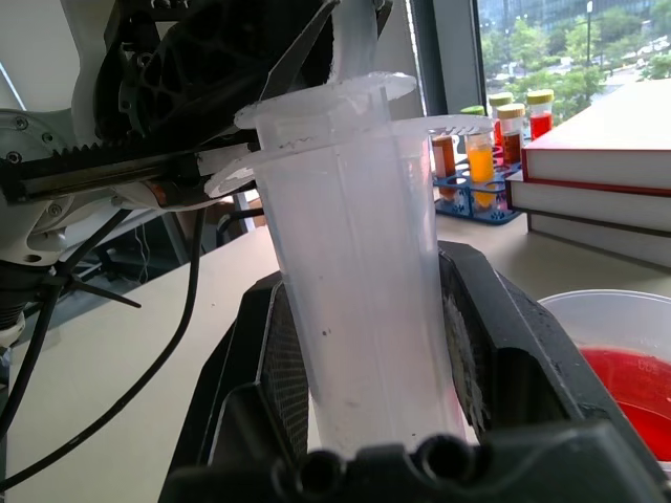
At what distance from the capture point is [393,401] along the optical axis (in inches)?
3.46

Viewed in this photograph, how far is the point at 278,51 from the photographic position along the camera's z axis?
0.264 ft

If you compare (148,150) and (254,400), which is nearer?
(254,400)

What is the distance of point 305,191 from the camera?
0.255 ft

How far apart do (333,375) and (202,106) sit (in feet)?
0.214

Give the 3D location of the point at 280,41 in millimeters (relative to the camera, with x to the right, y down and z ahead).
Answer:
(-9, -41, 80)

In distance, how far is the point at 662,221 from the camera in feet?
1.155

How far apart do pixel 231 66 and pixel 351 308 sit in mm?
55

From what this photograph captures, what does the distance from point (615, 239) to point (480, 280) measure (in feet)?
1.345

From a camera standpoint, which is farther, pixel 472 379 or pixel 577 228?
pixel 577 228

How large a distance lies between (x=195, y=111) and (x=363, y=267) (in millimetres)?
53

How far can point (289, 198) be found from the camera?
0.259 feet

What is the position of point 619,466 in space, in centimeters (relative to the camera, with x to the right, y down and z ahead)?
(3.6, 2.6, 5.1)

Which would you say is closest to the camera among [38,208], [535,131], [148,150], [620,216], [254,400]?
[254,400]

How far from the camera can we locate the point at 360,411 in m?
0.088

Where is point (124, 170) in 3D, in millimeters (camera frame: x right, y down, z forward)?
(-52, -21, 105)

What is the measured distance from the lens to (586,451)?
0.053 metres

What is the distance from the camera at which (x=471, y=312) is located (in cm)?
6.9

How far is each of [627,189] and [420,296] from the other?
0.380 m

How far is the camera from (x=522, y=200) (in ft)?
1.541

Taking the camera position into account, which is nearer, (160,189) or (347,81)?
(347,81)

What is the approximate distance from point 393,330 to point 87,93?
0.370 ft

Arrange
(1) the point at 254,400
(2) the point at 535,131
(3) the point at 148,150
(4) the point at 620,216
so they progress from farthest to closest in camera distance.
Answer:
(2) the point at 535,131 > (4) the point at 620,216 > (3) the point at 148,150 > (1) the point at 254,400
